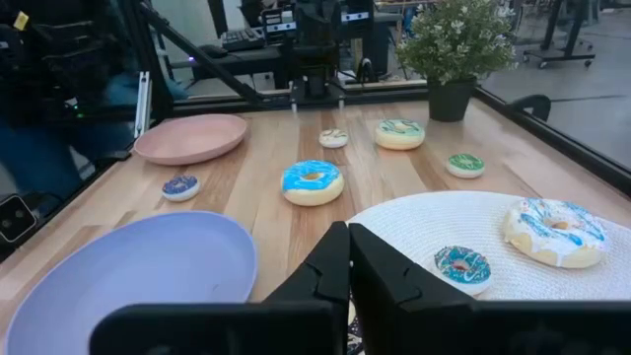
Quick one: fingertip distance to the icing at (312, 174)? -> 0.319 meters
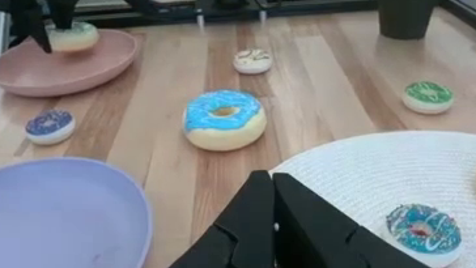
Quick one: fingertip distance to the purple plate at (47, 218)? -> 0.279 meters
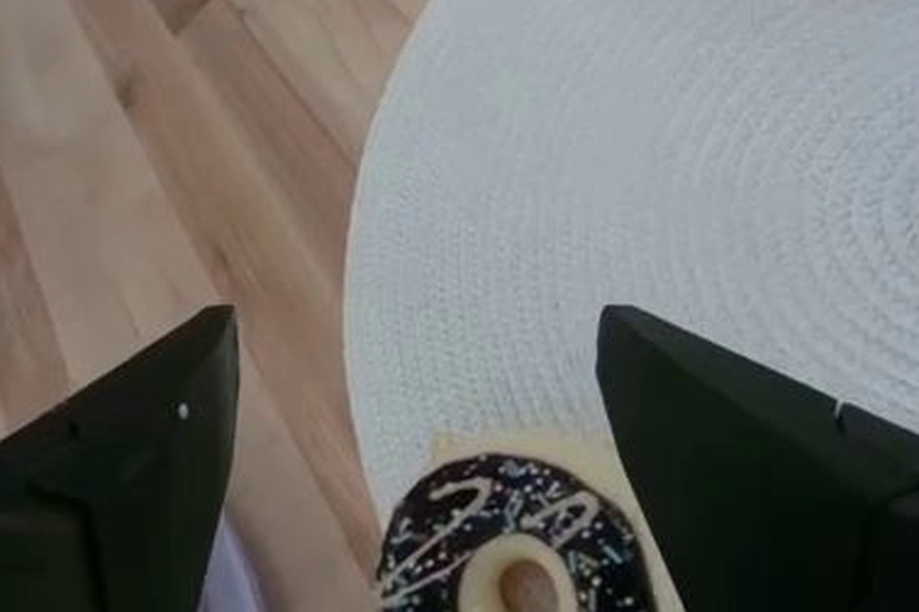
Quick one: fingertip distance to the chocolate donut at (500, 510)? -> 0.113 meters
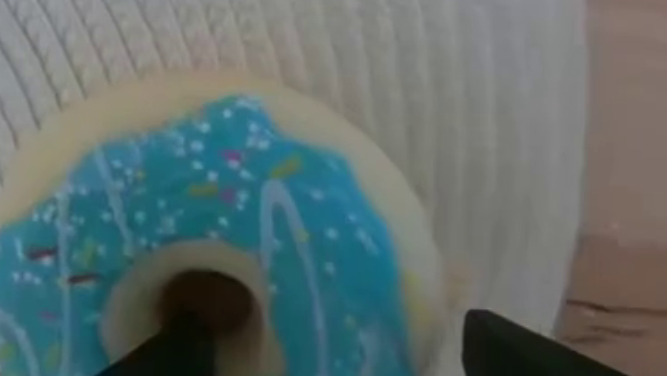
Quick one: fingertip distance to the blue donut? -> 0.041 meters
